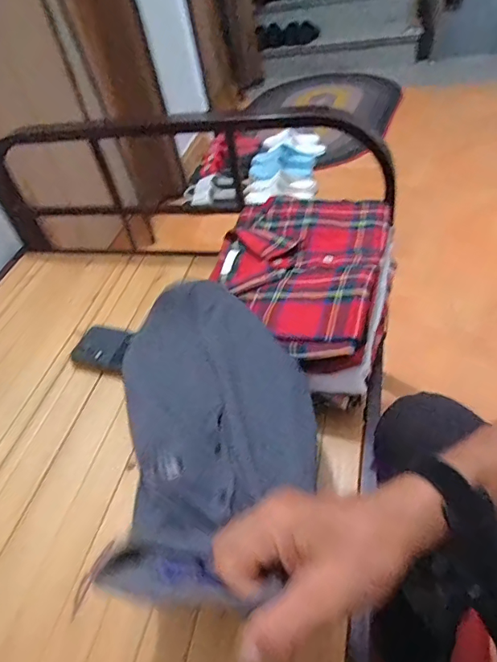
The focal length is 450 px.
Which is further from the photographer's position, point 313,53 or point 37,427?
point 313,53

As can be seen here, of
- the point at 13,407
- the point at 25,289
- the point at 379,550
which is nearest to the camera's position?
the point at 379,550

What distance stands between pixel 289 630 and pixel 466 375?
88.5cm

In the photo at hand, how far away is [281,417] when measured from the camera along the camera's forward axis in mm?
448

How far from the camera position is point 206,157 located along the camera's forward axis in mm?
1949

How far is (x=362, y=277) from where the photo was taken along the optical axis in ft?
1.824

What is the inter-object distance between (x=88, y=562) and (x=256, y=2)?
2.666 meters

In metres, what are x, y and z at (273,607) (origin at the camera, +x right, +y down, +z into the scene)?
(0.015, 0.162, 0.264)

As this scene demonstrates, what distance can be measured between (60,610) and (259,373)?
33.0 cm

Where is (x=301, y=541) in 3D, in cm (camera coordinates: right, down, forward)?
(3.1, 12.5, 26.8)

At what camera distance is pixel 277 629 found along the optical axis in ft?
0.838

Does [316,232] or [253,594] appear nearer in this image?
[253,594]

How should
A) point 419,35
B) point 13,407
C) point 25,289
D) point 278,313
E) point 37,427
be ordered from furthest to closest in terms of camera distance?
1. point 419,35
2. point 25,289
3. point 13,407
4. point 37,427
5. point 278,313

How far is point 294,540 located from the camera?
0.880ft

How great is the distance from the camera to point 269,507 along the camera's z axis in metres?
0.292

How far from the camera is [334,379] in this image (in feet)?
1.784

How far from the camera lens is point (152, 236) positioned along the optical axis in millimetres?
1618

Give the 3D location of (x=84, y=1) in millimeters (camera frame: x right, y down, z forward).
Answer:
(-476, -955, 1306)

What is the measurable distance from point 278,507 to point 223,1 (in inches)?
94.46

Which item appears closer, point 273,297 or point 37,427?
point 273,297

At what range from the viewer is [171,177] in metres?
1.674

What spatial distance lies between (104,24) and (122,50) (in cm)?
9.1

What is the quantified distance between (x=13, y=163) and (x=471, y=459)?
1.157 metres
